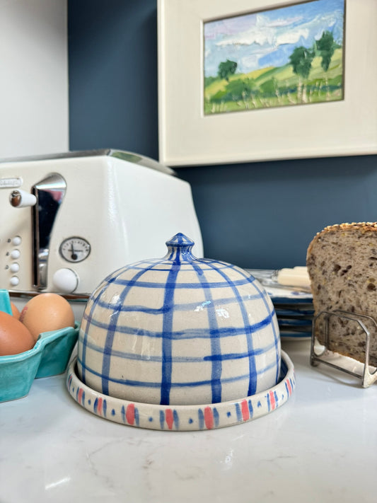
I want to know how far the toaster dial at (75,249) is from the brown egg at (47,314).
=> 9.6 cm.
Distance, the white ceramic plate base at (183,412) to the ceramic dome lid at (180,331)?
=> 5.2 cm.
For my depth test, please say which of the toaster dial and the white ceramic plate base is the farther object.
=> The toaster dial.
